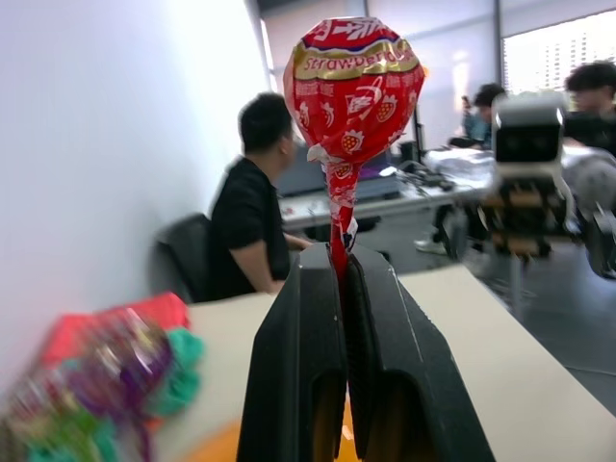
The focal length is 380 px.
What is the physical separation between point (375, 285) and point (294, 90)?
54mm

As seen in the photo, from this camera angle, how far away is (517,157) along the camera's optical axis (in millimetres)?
274

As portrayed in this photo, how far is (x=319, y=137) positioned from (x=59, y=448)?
440 mm

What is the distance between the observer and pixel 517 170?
10.82 inches

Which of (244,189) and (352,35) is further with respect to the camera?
(244,189)

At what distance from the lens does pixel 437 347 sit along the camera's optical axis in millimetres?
62

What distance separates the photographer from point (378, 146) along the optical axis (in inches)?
3.67

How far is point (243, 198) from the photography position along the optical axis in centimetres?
98.1

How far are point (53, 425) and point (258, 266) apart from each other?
0.632 m

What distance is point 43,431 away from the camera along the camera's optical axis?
388mm

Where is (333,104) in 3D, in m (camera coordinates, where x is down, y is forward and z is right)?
(-0.031, 0.091, 0.006)

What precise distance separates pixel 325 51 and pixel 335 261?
5.2 cm

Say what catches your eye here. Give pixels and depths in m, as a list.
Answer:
- seated person (252, 212): 0.975 m

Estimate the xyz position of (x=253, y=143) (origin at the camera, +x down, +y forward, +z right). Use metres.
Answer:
(-0.254, 1.094, -0.153)

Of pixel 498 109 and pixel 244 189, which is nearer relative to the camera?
pixel 498 109

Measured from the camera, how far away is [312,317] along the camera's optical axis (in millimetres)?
65

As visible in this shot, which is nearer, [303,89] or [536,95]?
[303,89]

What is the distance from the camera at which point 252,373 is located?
61mm
